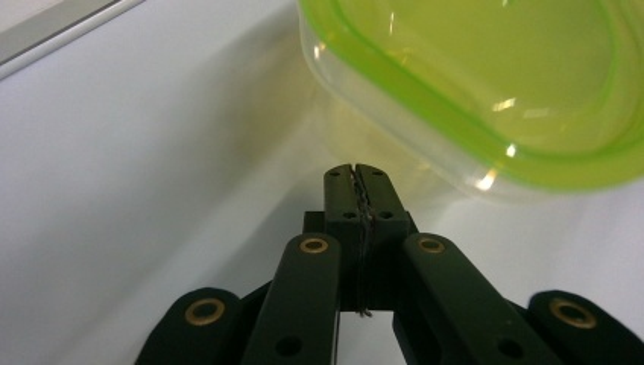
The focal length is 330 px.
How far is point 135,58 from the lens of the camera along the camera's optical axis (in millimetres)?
125

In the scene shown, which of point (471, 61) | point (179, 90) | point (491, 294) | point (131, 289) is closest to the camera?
point (491, 294)

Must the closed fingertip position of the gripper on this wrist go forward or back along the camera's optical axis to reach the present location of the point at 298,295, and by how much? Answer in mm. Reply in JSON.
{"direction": "back", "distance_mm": 56}

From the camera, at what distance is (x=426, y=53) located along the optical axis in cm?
17.3

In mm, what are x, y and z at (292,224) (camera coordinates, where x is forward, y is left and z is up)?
(112, 10, -14)

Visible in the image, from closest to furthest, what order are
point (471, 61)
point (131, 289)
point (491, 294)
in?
point (491, 294) → point (131, 289) → point (471, 61)

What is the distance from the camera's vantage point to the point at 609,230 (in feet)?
0.442

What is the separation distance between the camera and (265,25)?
14.3 centimetres

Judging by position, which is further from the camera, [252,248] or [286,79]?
[286,79]

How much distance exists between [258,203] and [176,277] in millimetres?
34

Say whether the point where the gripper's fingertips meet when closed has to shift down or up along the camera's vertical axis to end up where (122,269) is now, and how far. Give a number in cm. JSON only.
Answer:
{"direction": "down", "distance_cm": 1.9}

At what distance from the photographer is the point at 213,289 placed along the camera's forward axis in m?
0.061

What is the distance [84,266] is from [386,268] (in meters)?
0.087

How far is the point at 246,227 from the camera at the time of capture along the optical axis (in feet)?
0.358

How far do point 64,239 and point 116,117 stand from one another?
0.143ft

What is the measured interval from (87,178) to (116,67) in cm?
4.5

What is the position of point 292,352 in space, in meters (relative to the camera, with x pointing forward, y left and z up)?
(0.049, 0.004, -0.025)

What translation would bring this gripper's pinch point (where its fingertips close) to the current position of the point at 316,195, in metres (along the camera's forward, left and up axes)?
(0.004, 0.012, 0.003)

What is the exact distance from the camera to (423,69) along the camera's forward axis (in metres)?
0.169

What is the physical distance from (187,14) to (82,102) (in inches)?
2.18

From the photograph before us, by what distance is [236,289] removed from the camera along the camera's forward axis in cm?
10.2

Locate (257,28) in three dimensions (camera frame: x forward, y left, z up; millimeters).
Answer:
(141, 28, 67)

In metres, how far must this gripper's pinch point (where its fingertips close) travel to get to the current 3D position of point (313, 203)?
0.013

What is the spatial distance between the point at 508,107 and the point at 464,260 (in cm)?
13.2

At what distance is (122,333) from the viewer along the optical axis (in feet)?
0.301

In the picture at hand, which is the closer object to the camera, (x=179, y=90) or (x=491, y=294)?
(x=491, y=294)

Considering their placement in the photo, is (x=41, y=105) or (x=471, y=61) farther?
(x=471, y=61)
